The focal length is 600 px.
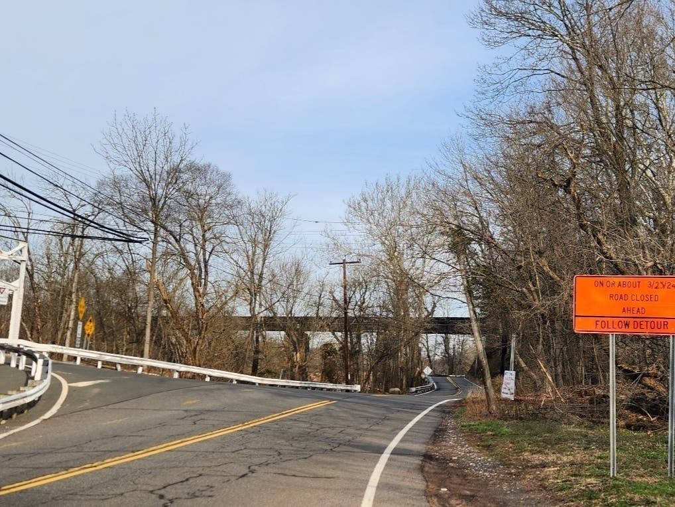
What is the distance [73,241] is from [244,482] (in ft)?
142

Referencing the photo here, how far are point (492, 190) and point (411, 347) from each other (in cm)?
4199

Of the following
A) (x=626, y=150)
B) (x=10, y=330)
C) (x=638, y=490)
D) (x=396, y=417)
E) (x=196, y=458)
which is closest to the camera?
(x=638, y=490)

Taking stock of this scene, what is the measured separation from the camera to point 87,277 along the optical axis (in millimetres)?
52875

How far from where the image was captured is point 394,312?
51344mm

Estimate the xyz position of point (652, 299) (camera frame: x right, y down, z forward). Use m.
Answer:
(4.20, 0.62, 8.01)

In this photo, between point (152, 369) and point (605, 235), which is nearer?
point (605, 235)

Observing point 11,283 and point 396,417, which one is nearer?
point 396,417

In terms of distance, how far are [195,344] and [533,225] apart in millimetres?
27754

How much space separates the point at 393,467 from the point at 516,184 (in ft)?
33.4

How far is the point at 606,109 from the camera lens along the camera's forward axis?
47.3ft

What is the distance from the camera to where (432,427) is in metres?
16.2

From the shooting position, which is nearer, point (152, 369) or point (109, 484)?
point (109, 484)

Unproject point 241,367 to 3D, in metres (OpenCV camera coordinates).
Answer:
(-8.22, 9.76, 51.44)

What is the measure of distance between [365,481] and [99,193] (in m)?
26.0

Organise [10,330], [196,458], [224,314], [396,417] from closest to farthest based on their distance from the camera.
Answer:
[196,458], [396,417], [10,330], [224,314]

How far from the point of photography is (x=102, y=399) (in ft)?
53.7

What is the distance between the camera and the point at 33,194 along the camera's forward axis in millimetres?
15453

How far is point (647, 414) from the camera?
1343 centimetres

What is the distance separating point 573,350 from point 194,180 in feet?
94.5

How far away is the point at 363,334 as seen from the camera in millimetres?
57812

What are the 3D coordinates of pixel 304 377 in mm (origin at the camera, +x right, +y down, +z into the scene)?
(-3039, 11510, 55500)

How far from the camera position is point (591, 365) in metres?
17.7
